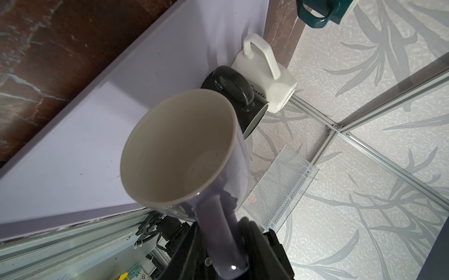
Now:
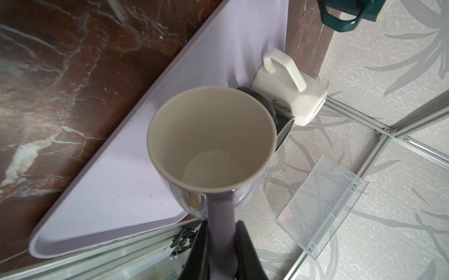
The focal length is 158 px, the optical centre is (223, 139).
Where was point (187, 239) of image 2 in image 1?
[154, 226]
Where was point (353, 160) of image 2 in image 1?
[308, 150]
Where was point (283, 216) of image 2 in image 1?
[248, 200]
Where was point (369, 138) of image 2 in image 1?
[322, 132]
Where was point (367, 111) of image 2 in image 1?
[322, 109]
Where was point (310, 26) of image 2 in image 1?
[285, 21]
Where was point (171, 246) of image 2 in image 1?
[136, 234]
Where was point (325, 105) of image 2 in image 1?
[290, 101]
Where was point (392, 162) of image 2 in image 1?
[337, 153]
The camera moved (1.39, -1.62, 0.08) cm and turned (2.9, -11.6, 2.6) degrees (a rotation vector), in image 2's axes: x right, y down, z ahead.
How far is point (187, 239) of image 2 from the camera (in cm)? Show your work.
In image 1: (154, 226)
Lens distortion: small, but non-square pixels can throw off triangulation
Estimated depth ≈ 48.9 cm
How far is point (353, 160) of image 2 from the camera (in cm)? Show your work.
In image 1: (308, 150)
Lens distortion: small
Corrected for the turn = (308, 150) rotated by (-2.9, 11.6, -2.6) degrees = (356, 155)
Parallax in y = 155 − 160 = -5 px, too small to triangulate
Estimated depth ≈ 72.0 cm
